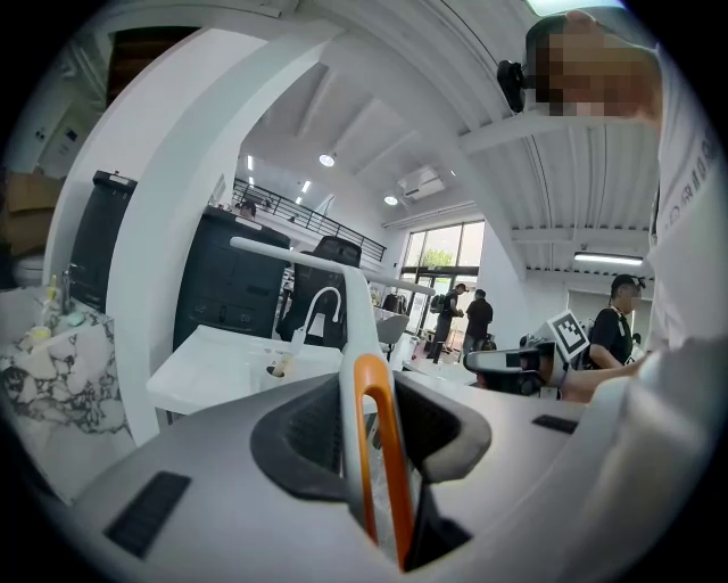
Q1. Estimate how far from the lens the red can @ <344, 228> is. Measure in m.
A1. I can't tell, because I don't see any red can.

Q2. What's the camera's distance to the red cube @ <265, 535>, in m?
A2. No red cube in view, so I can't say.

